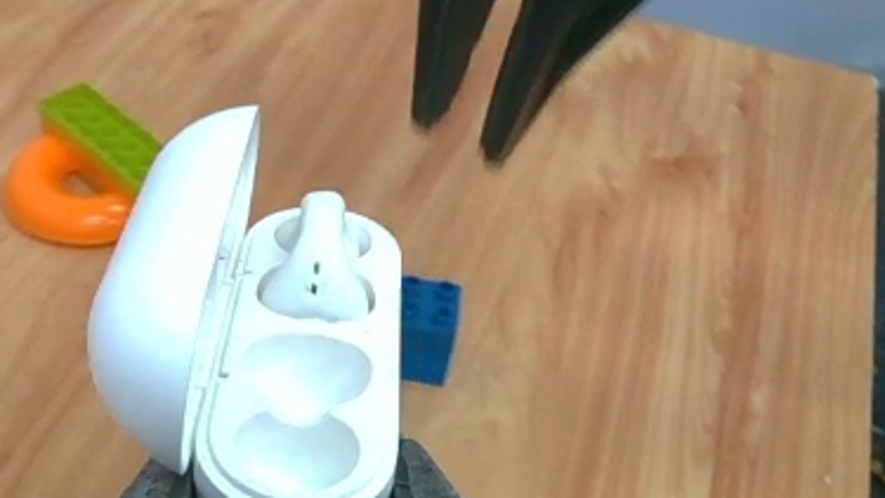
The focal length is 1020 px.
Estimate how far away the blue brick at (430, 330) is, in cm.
49.5
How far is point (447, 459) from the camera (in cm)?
46.4
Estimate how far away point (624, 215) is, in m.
0.58
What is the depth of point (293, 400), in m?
0.12
